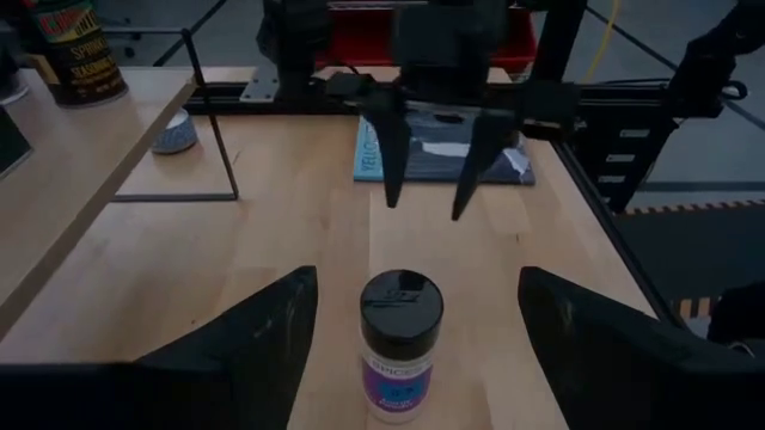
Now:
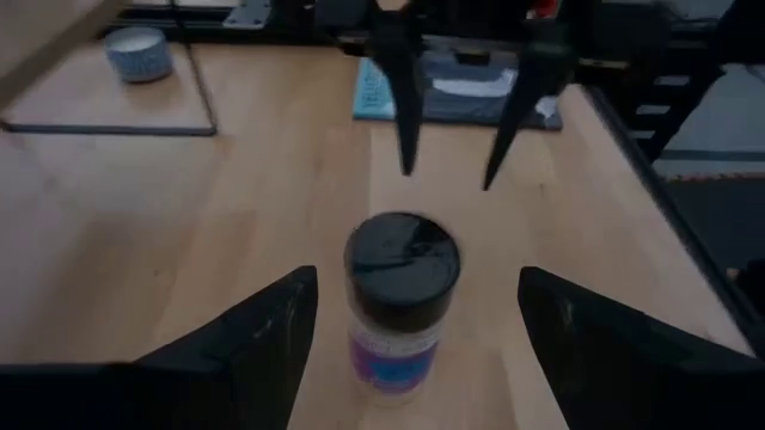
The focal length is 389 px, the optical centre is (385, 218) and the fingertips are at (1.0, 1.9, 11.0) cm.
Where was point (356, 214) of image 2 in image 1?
[359, 269]
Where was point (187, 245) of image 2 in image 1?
[216, 297]
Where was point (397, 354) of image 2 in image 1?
[400, 376]
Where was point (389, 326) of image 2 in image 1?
[392, 355]
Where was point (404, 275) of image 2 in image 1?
[403, 310]
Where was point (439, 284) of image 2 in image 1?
[431, 319]
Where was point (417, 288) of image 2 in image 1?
[414, 321]
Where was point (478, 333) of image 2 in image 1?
[464, 366]
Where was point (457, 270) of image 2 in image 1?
[441, 310]
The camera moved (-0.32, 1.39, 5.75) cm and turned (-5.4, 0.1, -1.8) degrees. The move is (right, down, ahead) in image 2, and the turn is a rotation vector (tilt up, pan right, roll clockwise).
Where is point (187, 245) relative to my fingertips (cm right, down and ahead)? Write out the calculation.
Same point in image 1: (216, 297)
Lens distortion: small
With the camera's turn undone = (216, 297) rotated by (5.4, -0.1, 1.8) degrees = (216, 254)
Shift in x = 216 − 187 = 29 px
Pixels from centre = 216 − 385 = -169 px
Depth = (focal length × move right − pixels from centre × move ahead) ÷ shift = (389 × (-0.32) − (-169) × 5.75) ÷ 29 = (-124.48 − (-971.75)) ÷ 29 = 847.27 ÷ 29 = 29.2 cm
Right of the camera = (x − centre x) × depth ÷ focal length = (187 − 385) × 29.2 ÷ 389 = -14.9 cm
Down from the camera = (y − centre y) × depth ÷ focal length = (245 − 218) × 29.2 ÷ 389 = 2.0 cm
Offset = (right, down, depth) − fingertips = (-14.9, 2.0, 29.2) − (1.0, 1.9, 11.0) = (-15.9, 0.1, 18.2) cm
Between the fingers? no
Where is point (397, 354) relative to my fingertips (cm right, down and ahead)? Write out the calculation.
Same point in image 1: (400, 376)
Lens distortion: small, but there's too little parallax to triangulate reliably
Depth by eye ≈ 15.9 cm
Right of the camera = (x − centre x) × depth ÷ focal length = (397 − 385) × 15.9 ÷ 389 = 0.5 cm
Down from the camera = (y − centre y) × depth ÷ focal length = (354 − 218) × 15.9 ÷ 389 = 5.6 cm
Offset = (right, down, depth) − fingertips = (0.5, 5.6, 15.9) − (1.0, 1.9, 11.0) = (-0.5, 3.7, 4.9) cm
Between the fingers? no
